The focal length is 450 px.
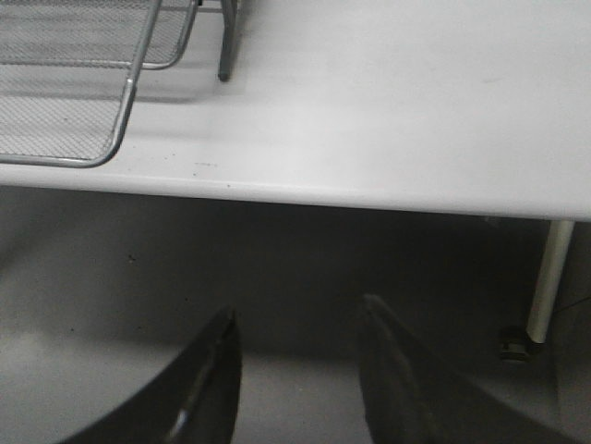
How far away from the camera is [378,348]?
0.090 m

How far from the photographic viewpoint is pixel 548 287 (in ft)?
2.959

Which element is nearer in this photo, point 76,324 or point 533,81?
point 533,81

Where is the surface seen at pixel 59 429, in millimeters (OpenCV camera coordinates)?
(-528, 495, 1040)

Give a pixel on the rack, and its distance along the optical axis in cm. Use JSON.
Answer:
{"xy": [84, 101], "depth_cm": 43.6}

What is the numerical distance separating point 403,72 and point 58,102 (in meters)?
0.327

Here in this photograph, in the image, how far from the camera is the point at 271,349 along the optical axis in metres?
1.083

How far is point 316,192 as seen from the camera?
38.3 cm

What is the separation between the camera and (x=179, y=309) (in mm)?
1140

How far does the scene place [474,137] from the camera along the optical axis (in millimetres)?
392

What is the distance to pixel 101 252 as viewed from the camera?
1.215 m

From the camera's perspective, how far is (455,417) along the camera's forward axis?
0.065 metres

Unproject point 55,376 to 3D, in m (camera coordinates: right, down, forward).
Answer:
(-0.566, 0.396, 1.097)

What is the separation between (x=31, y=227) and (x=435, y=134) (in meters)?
1.215

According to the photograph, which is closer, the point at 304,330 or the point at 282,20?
the point at 282,20

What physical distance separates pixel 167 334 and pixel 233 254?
0.249 metres

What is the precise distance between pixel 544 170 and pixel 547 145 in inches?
0.96

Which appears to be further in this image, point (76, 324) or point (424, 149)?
point (76, 324)
